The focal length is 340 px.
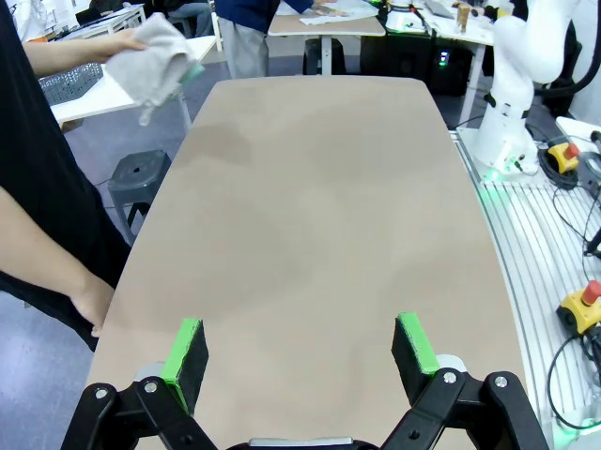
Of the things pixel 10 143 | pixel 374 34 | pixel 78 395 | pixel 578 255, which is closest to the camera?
pixel 10 143

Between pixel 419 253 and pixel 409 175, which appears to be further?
pixel 409 175

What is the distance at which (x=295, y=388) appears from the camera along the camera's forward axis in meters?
0.379

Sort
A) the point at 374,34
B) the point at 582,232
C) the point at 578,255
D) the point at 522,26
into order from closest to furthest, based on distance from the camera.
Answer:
the point at 522,26 → the point at 578,255 → the point at 582,232 → the point at 374,34

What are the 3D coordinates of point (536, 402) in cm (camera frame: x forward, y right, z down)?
(43.9, 41.7, 30.2)

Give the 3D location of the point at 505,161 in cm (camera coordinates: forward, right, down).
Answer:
(77.0, 54.2, -18.3)

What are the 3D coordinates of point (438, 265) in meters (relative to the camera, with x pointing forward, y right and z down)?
(0.479, 0.207, 0.052)

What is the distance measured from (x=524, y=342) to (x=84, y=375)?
1622 mm

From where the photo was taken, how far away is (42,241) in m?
0.383

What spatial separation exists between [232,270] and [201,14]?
142.56 inches

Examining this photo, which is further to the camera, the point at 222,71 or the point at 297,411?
the point at 222,71

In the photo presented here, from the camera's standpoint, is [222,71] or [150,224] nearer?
[150,224]

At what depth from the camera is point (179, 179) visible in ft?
2.092

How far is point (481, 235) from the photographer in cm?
51.0

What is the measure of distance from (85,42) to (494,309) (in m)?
0.858

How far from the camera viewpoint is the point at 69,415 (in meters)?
1.094

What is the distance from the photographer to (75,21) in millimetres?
2742

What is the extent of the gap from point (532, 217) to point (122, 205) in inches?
62.17

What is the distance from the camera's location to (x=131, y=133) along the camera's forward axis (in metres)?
2.439

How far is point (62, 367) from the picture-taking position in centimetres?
124.3

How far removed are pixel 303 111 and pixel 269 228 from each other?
364 mm

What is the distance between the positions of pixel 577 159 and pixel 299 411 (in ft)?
3.261

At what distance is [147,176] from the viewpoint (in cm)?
139.4
